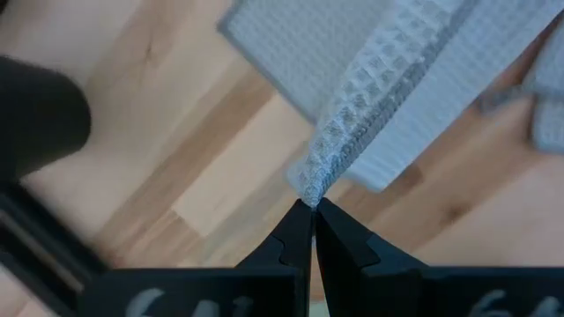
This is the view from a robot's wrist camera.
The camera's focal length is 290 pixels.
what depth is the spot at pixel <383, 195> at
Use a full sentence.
Judging by eye, the spot at pixel <383, 195> is 23.2 cm from the camera.
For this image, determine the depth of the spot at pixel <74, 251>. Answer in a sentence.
The distance from the camera to the spot at pixel <74, 251> comes out to 28.4 cm.
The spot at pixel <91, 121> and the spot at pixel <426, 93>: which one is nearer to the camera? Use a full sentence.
Between the spot at pixel <91, 121> and the spot at pixel <426, 93>, the one closer to the camera is the spot at pixel <426, 93>.
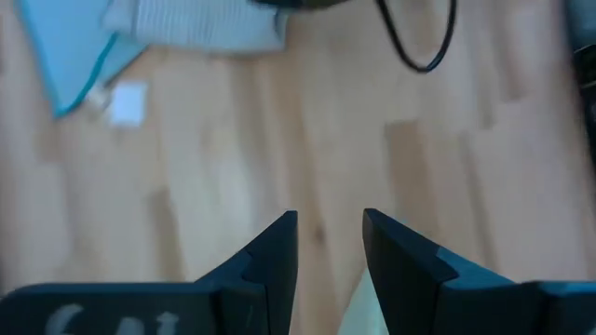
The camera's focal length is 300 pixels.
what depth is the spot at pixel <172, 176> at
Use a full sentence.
Judging by eye, the spot at pixel <172, 176> is 36.2 cm from the camera.
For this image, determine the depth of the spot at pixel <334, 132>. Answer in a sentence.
The distance from the camera to the spot at pixel <334, 132> comes out to 36.1 cm.
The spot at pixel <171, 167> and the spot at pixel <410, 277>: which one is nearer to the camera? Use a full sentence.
Between the spot at pixel <171, 167> and the spot at pixel <410, 277>, the one closer to the camera is the spot at pixel <410, 277>.
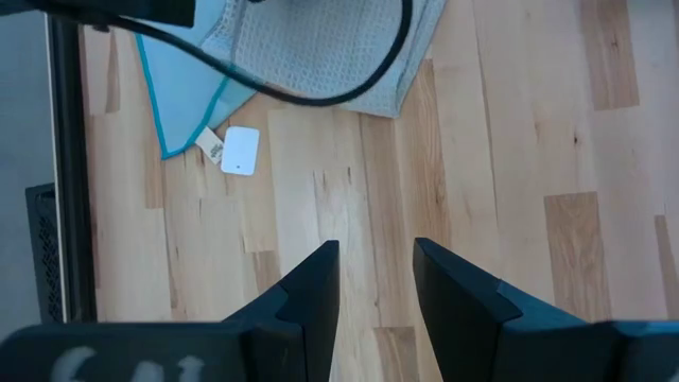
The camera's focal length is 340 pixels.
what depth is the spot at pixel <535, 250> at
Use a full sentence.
Judging by eye, the spot at pixel <535, 250> is 32.0 cm from the camera.
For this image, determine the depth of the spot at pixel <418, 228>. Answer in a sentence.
The distance from the camera to the spot at pixel <418, 228> comes out to 33.7 cm.
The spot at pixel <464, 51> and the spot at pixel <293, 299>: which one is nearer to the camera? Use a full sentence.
Between the spot at pixel <464, 51> and the spot at pixel <293, 299>, the one closer to the camera is the spot at pixel <293, 299>.
